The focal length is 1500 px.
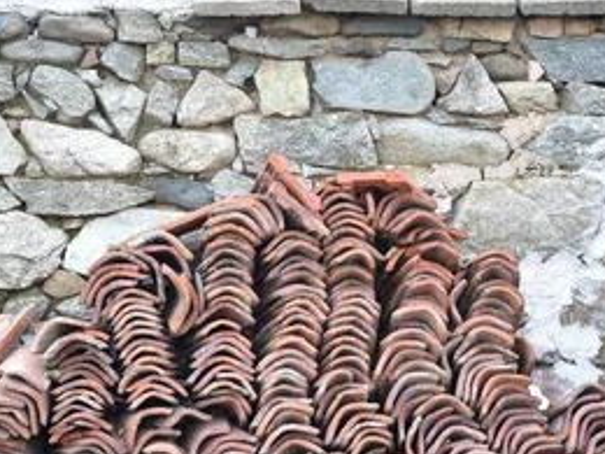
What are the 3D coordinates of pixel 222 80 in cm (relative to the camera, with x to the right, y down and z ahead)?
(-32, -58, 604)

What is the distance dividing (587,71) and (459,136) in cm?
58

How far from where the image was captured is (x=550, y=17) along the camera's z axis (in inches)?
239

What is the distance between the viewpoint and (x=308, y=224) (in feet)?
18.1

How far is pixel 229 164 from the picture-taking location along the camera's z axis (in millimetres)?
6032

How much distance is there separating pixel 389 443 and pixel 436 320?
1.75 ft

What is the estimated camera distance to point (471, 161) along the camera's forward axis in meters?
6.03

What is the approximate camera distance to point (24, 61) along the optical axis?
607 cm

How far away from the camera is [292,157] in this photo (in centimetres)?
600

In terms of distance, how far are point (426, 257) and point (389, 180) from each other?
325 millimetres

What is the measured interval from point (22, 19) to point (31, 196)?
2.31 ft

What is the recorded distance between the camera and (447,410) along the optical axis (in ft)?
17.6

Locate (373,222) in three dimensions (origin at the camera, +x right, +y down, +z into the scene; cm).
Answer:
(27, -2, 568)

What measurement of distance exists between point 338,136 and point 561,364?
4.19ft

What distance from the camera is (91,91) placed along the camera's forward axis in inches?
238

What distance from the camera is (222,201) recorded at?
18.7ft

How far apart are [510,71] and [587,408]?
141cm

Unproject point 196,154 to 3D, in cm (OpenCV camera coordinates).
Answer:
(-42, -28, 601)
